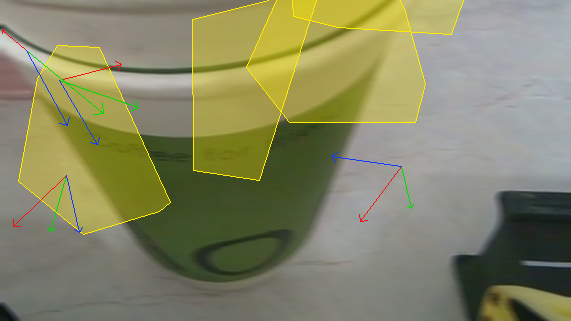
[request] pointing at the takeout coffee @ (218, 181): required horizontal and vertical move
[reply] Move 0.3 centimetres left and 2.1 centimetres up.
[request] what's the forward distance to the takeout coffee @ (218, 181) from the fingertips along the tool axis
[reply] Approx. 1.3 centimetres.
